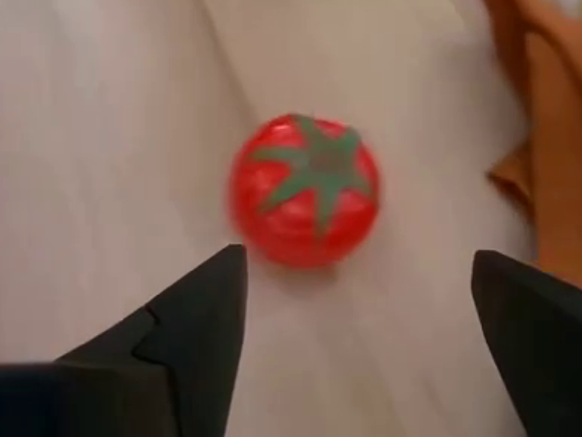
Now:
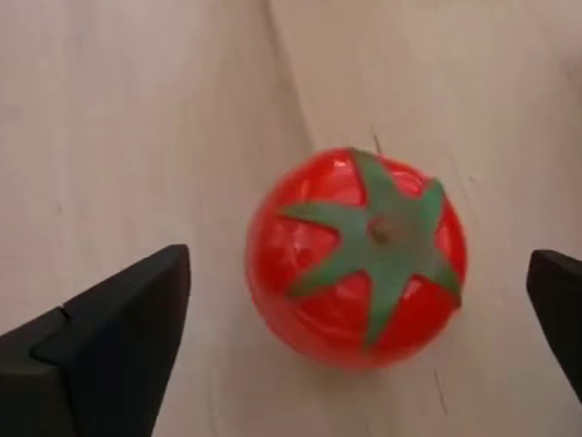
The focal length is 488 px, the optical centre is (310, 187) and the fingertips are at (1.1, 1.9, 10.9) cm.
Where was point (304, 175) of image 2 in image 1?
[259, 136]
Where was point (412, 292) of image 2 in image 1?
[344, 200]
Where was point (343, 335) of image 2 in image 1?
[303, 234]
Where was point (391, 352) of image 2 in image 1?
[338, 246]
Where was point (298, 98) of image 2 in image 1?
[242, 91]
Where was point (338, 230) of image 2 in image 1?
[288, 165]
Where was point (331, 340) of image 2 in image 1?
[295, 240]
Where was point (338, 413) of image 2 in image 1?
[310, 312]
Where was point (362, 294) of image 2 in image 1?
[311, 203]
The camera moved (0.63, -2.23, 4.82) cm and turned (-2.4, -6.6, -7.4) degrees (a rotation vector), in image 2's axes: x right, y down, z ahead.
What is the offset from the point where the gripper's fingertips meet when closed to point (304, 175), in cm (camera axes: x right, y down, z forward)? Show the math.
In image 1: (259, 136)
Lens distortion: small
Without the rotation = (259, 136) rotated by (2.4, 6.6, 7.4) degrees = (323, 113)
Shift in y = 113 − 175 = -62 px
Pixels from centre = 113 − 187 = -74 px
Depth = (focal length × move down − pixels from centre × move ahead) / shift = (488 × (-2.23) − (-74) × 4.82) / (-62) = (-1088.24 − (-356.68)) / (-62) = -731.56 / (-62) = 11.8 cm
Right of the camera = (x − centre x) × depth / focal length = (304 − 310) × 11.8 / 488 = -0.1 cm
Down from the camera = (y − centre y) × depth / focal length = (175 − 187) × 11.8 / 488 = -0.3 cm
Offset = (right, down, depth) − fingertips = (-0.1, -0.3, 11.8) − (1.1, 1.9, 10.9) = (-1.2, -2.2, 0.9) cm
Between the fingers? no
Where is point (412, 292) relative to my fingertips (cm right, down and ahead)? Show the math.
In image 1: (344, 200)
Lens distortion: small
Without the rotation = (344, 200) rotated by (2.4, 6.6, 7.4) degrees = (400, 188)
Shift in y = 188 − 292 = -104 px
Pixels from centre = 188 − 187 = 1 px
Depth = (focal length × move down − pixels from centre × move ahead) / shift = (488 × (-2.23) − 1 × 4.82) / (-104) = (-1088.24 − 4.82) / (-104) = -1093.06 / (-104) = 10.5 cm
Right of the camera = (x − centre x) × depth / focal length = (412 − 310) × 10.5 / 488 = 2.2 cm
Down from the camera = (y − centre y) × depth / focal length = (292 − 187) × 10.5 / 488 = 2.3 cm
Offset = (right, down, depth) − fingertips = (2.2, 2.3, 10.5) − (1.1, 1.9, 10.9) = (1.1, 0.4, -0.4) cm
Between the fingers? yes
